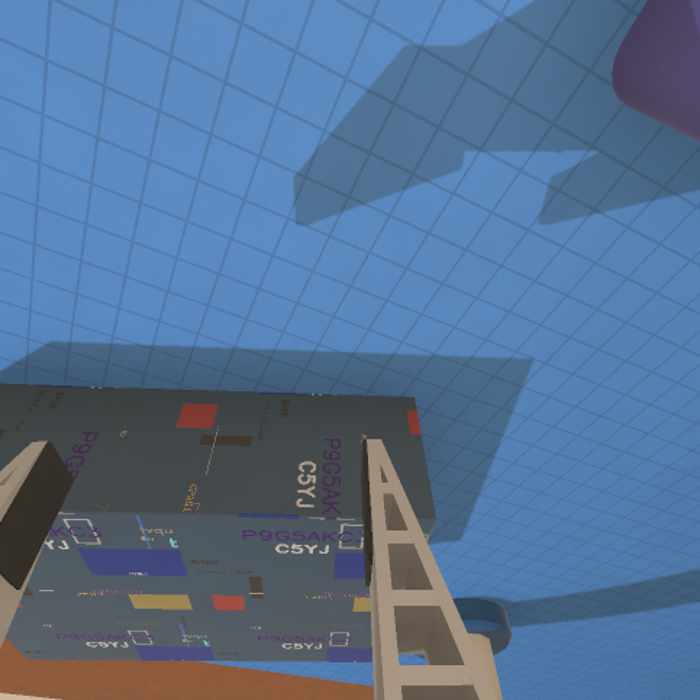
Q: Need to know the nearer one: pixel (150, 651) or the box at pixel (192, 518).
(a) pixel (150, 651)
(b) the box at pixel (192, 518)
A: b
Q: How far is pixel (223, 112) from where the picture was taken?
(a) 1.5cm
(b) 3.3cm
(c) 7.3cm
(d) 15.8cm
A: d
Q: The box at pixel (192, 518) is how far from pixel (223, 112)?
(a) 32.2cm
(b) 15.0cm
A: b
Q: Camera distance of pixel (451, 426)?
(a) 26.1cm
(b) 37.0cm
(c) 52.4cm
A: a
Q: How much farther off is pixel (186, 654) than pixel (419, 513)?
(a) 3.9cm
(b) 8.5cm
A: b
